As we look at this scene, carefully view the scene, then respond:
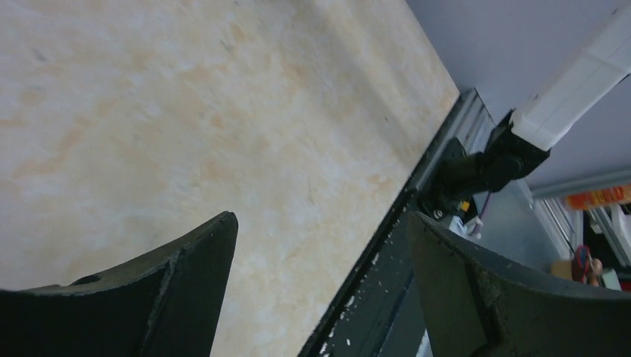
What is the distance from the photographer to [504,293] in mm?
69

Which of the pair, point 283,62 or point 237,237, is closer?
point 237,237

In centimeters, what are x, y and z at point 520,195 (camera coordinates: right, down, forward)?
(45.7, 3.8, 72.9)

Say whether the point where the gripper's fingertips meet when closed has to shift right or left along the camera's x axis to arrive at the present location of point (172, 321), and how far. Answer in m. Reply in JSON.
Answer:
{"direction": "left", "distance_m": 0.040}

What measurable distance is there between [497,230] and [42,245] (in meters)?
0.650

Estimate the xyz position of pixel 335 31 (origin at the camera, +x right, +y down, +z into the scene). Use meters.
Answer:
(0.020, -0.207, 0.452)

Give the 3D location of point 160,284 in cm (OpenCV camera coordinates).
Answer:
(-4.0, 2.6, 8.0)

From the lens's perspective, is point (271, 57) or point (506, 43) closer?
point (271, 57)

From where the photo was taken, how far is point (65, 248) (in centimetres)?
20.5

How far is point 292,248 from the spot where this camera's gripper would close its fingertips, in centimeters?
17.4

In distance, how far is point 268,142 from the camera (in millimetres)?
330

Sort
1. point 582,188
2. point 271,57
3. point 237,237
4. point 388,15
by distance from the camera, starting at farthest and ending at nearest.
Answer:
point 582,188, point 388,15, point 271,57, point 237,237

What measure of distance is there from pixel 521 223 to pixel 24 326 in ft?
2.615

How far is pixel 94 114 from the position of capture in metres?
0.235

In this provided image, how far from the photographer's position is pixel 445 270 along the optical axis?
101mm

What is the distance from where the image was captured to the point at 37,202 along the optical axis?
0.664 ft

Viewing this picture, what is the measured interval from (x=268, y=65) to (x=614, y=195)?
3.293 feet

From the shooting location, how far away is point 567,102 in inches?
14.05

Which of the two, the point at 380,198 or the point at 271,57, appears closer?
the point at 271,57

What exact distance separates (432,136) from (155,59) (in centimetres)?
43.4

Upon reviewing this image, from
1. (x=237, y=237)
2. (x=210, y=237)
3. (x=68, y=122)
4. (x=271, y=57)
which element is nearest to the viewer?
(x=210, y=237)

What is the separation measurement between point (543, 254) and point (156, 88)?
2.695ft

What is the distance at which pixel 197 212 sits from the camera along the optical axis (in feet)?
0.869

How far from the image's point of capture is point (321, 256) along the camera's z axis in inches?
13.12

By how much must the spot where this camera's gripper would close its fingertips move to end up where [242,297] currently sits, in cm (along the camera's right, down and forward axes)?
(-6.6, 8.0, 12.0)

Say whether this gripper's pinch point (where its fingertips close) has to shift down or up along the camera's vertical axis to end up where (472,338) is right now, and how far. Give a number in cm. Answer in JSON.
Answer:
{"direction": "down", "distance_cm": 2.3}

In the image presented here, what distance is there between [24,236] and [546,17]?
791 millimetres
